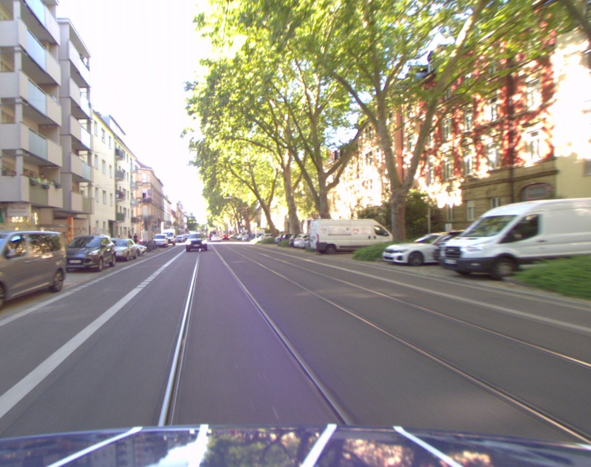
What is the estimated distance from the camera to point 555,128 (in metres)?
27.0

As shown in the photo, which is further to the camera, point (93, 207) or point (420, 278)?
point (93, 207)

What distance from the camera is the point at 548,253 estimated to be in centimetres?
1342

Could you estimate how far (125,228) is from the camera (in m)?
47.8

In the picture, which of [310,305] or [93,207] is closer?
[310,305]

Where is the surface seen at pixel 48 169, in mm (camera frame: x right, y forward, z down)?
(-16478, 22016, -4284)

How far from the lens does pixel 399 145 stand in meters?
43.4

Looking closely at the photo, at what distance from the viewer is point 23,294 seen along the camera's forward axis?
7.97 meters

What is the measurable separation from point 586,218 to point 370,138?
37.3m

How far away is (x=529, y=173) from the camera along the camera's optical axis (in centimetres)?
2869

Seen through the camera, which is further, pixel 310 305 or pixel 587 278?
pixel 587 278

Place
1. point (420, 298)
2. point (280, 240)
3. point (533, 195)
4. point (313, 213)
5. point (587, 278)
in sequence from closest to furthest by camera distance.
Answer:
1. point (420, 298)
2. point (587, 278)
3. point (533, 195)
4. point (280, 240)
5. point (313, 213)

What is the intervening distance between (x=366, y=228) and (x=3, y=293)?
76.8 ft

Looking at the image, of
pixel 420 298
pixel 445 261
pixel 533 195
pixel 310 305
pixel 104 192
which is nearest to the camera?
pixel 310 305

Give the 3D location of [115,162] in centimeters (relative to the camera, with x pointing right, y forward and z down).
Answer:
(-2228, 4251, -880)

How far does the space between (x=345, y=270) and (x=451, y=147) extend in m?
23.2

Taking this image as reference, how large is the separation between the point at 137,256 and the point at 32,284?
54.7ft

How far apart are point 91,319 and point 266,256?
18.6 meters

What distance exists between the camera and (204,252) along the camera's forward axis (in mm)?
30269

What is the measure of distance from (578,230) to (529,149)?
56.9ft

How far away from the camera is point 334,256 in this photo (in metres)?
26.2

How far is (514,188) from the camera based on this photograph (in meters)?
29.9

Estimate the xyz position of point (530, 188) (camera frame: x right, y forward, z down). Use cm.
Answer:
(1447, 2916, -290)
